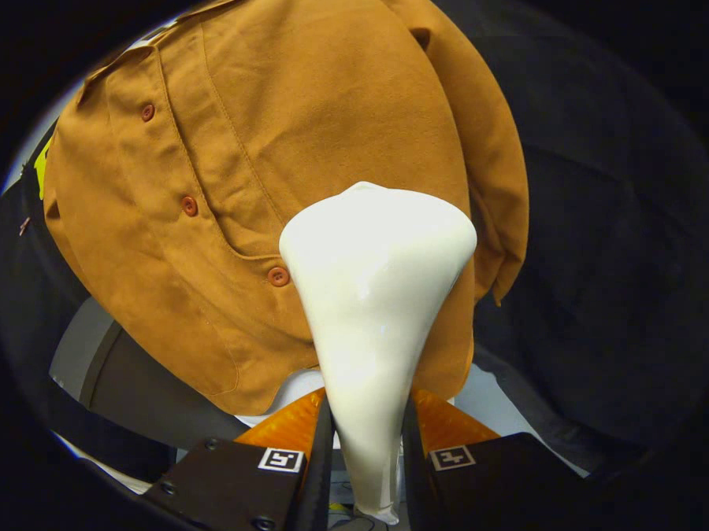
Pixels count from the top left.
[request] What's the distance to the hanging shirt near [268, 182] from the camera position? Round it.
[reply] 15 centimeters.
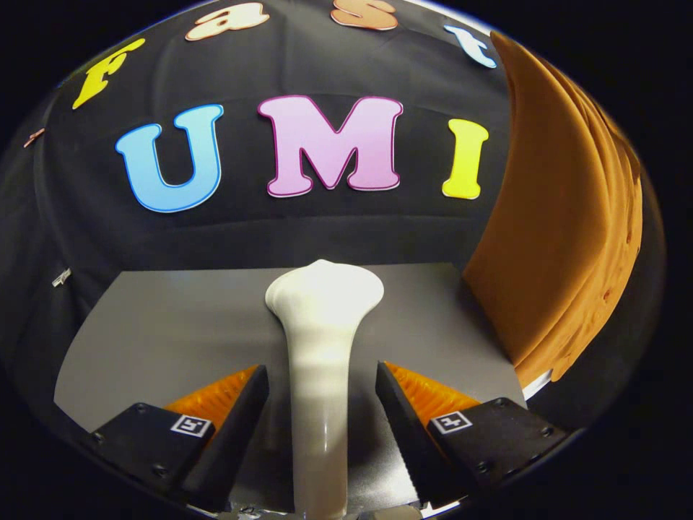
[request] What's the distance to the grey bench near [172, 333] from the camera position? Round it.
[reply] 19 centimeters.
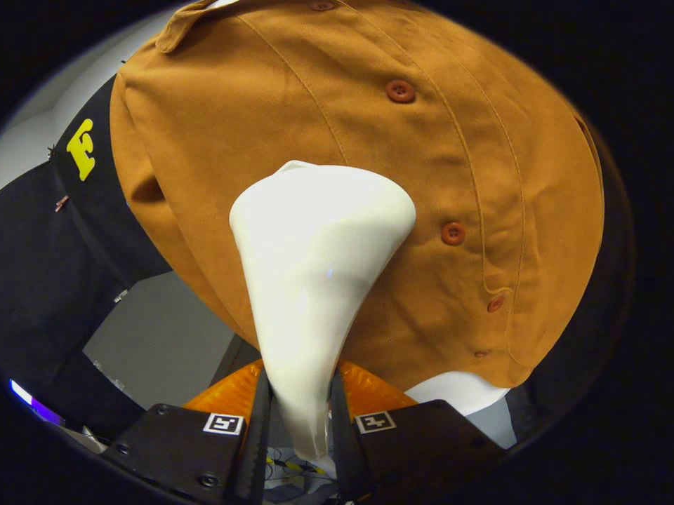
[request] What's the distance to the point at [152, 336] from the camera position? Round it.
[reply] 25 centimeters.
